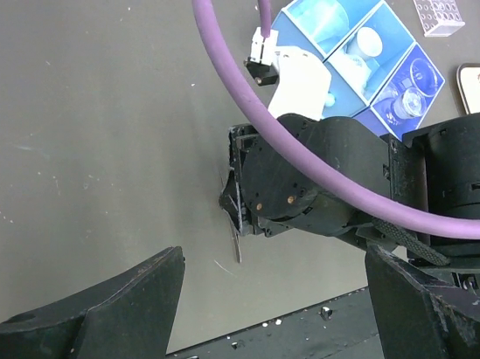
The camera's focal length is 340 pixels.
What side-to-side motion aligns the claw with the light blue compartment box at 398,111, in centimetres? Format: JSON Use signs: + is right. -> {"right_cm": 16.0}
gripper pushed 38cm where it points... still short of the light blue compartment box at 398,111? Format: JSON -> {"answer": false}
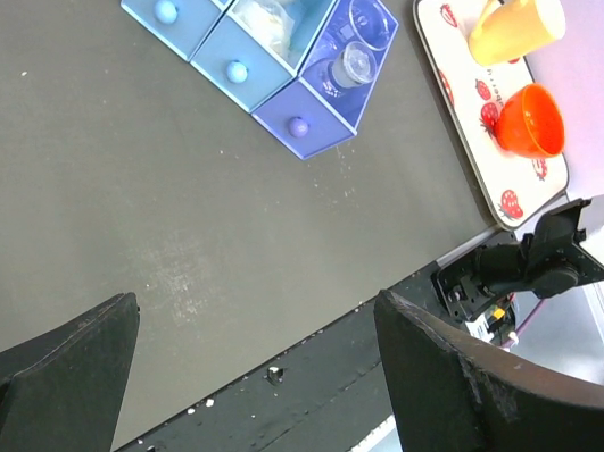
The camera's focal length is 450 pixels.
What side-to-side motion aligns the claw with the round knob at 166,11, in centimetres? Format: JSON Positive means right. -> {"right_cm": -7.2}
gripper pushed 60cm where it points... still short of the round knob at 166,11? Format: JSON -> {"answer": false}
